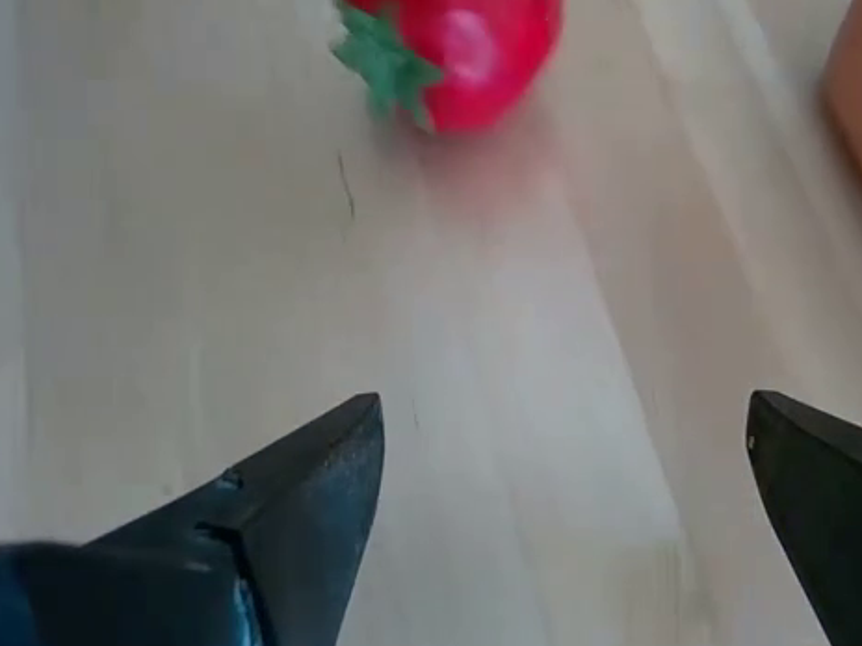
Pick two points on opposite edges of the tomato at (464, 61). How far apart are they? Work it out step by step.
Actual size ≈ 6.4 cm
Edge pixels: (342, 61), (545, 61)
Size in pixels = 545 - 342 = 203 px
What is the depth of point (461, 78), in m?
0.18
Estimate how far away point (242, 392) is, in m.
0.19
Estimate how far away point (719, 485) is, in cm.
17.9
